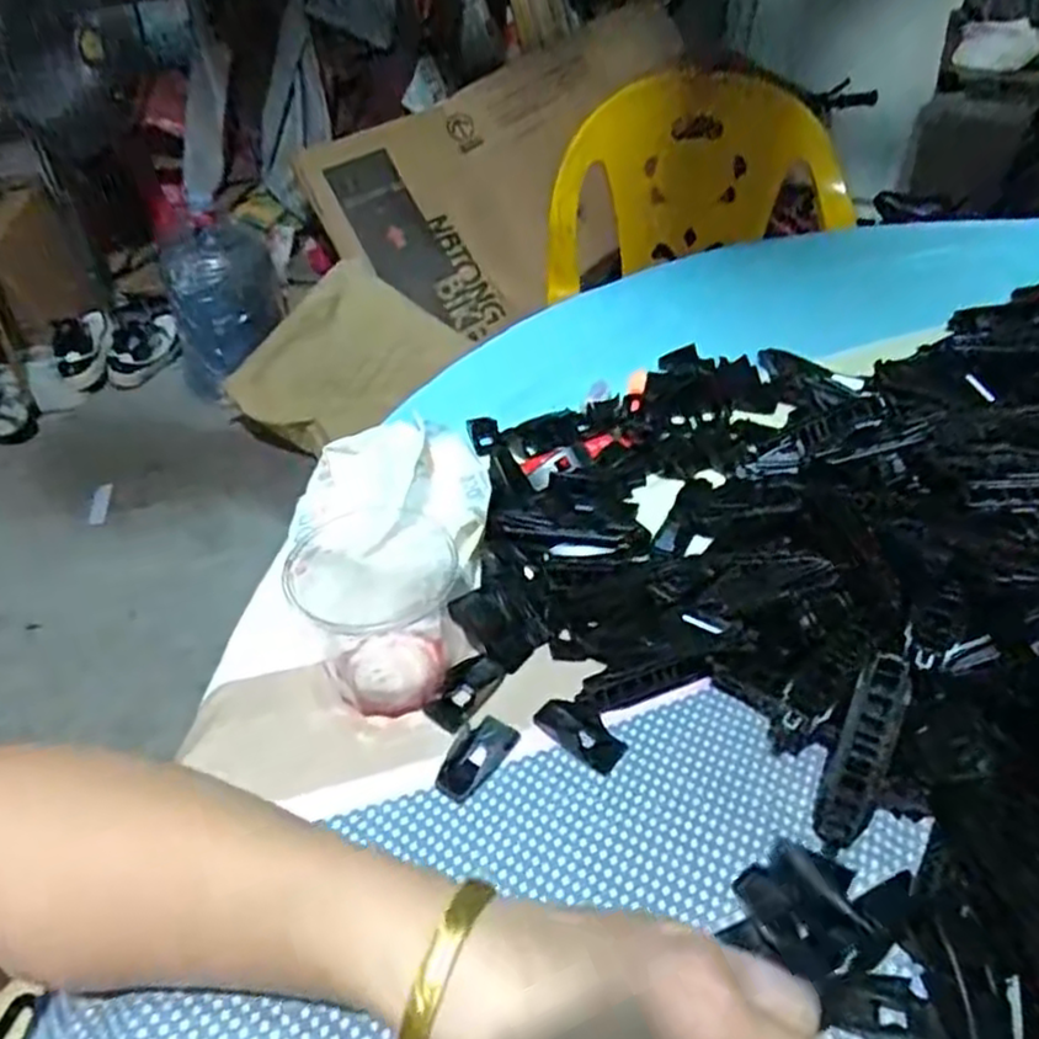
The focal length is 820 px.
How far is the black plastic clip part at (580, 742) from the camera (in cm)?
36.2
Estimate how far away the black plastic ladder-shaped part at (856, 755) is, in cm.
31.9
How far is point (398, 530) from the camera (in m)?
0.417
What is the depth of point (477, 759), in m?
0.352
